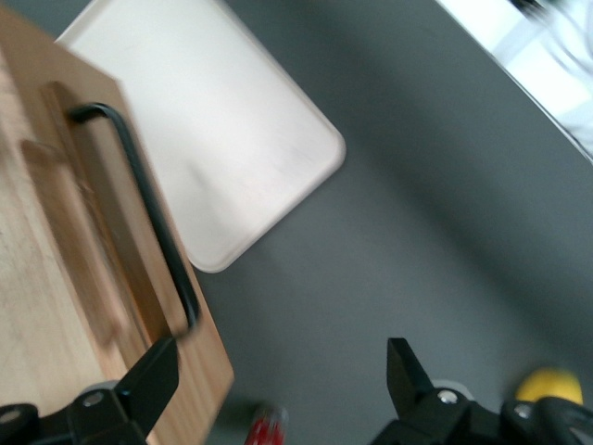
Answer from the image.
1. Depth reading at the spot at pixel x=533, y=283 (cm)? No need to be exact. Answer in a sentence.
The estimated depth of the spot at pixel x=533, y=283 from the camera is 49cm.
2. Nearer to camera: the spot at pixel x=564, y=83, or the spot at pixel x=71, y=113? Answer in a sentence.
Comparing the spot at pixel x=564, y=83 and the spot at pixel x=71, y=113, the smaller distance from the camera belongs to the spot at pixel x=71, y=113.
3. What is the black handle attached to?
A wooden panel
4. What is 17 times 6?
17 times 6 is 102.
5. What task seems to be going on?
The robot seems to be reaching for the handle on the wooden piece, perhaps to open it.
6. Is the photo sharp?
No, it's rather soft and blurry
